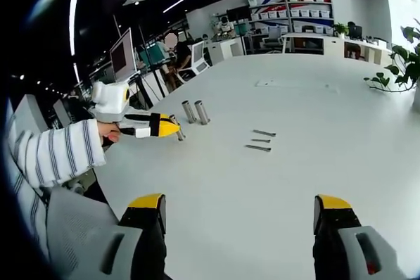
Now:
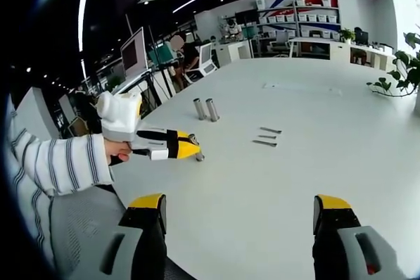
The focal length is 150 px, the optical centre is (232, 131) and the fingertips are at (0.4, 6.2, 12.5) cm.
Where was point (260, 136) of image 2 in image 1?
[254, 140]
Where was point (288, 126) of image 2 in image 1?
[282, 126]
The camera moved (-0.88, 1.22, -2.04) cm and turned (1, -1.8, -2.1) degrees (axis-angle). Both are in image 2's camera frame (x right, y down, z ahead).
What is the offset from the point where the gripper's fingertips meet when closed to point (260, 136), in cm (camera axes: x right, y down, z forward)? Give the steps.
Match in image 1: (254, 140)
Lens distortion: small
With the camera's turn undone = (254, 140) rotated by (-1, 1.8, 2.1) degrees = (258, 144)
Parallax in y = 144 - 136 = 8 px, too small to triangulate
Depth by eye ≈ 32.5 cm
Right of the camera ≈ 6.3 cm
Down from the camera ≈ 1.0 cm
From the fingertips = (right, down, depth) - fingertips = (6.3, 1.0, 32.5) - (0.4, 6.2, 12.5) = (5.9, -5.2, 20.0) cm
Between the fingers? no
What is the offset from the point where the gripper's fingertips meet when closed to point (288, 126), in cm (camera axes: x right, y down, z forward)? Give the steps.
Match in image 1: (282, 126)
Lens distortion: small
With the camera's turn undone = (282, 126) rotated by (-1, 1.8, 2.1) degrees = (287, 131)
Parallax in y = 131 - 126 = 5 px, too small to triangulate
Depth by eye ≈ 33.0 cm
Right of the camera ≈ 13.0 cm
Down from the camera ≈ -1.1 cm
From the fingertips = (right, down, depth) - fingertips = (13.0, -1.1, 33.0) - (0.4, 6.2, 12.5) = (12.6, -7.3, 20.5) cm
Between the fingers? no
